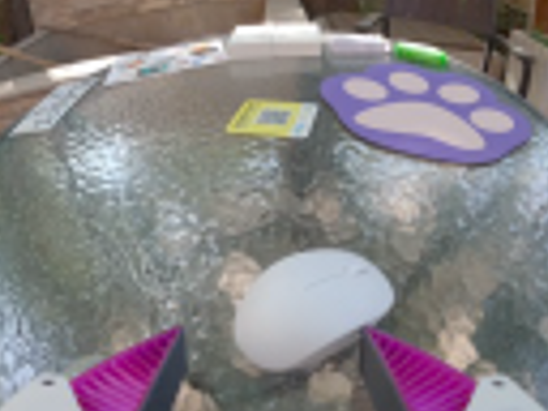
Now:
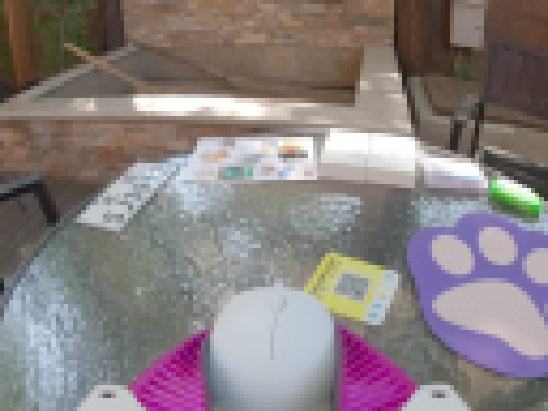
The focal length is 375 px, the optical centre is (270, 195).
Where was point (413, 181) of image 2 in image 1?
[319, 50]
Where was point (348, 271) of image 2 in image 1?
[268, 108]
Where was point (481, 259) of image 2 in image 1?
[394, 90]
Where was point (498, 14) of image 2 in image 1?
out of view
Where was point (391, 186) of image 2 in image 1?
[299, 56]
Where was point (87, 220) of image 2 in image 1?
[19, 132]
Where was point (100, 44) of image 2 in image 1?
[10, 36]
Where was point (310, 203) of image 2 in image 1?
[225, 80]
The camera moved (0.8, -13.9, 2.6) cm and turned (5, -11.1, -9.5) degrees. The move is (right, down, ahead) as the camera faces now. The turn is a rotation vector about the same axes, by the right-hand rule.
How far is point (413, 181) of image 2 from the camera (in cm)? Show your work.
Match in image 1: (319, 50)
Lens distortion: too large to triangulate
Depth: about 53.4 cm
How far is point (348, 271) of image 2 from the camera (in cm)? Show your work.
Match in image 1: (268, 108)
Lens distortion: small
Without the rotation = (268, 108) rotated by (-5, 11.1, 9.5) degrees = (353, 147)
Disparity in y = 147 - 271 = -124 px
Pixels from centre = 147 - 195 = -48 px
Depth = (focal length * move down - pixels from centre * move ahead) / disparity = (375 * (-13.9) - (-48) * 2.6) / (-124) = (-5212.5 - (-124.8)) / (-124) = -5087.7 / (-124) = 41.0 cm
